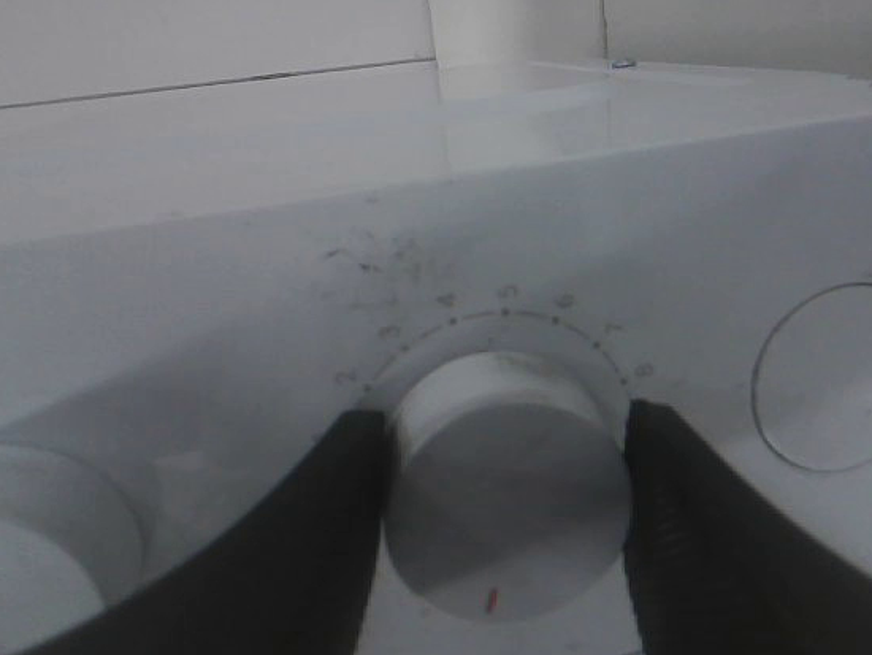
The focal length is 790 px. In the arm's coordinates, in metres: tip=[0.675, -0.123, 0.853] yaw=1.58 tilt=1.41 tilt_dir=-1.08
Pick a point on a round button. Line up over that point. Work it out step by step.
Round button: pixel (842, 375)
Spot straight below the gripper: (502, 464)
Error right in the picture ~ -0.009 m (measured parallel to the ground, though from here the point appears right of the landing spot)
Error up in the picture ~ -0.005 m (measured parallel to the ground, though from here the point appears above the landing spot)
Picture right, in the arm's axes = (cos(yaw), sin(yaw)) = (cos(1.58), sin(1.58)) = (-0.009, 1.000)
Picture up, in the arm's axes = (-sin(yaw), cos(yaw)) = (-1.000, -0.009)
Move = error right * picture right + error up * picture up = -0.009 * (-0.009, 1.000) + (-0.005) * (-1.000, -0.009) = (0.005, -0.009) m
New position = tip + move = (0.675, -0.123) + (0.005, -0.009) = (0.680, -0.132) m
Length of the move = sqrt(0.005**2 + (-0.009)**2) = 0.010 m
Lined up before moving (within 0.02 m)? 0.010 < 0.02, so yes
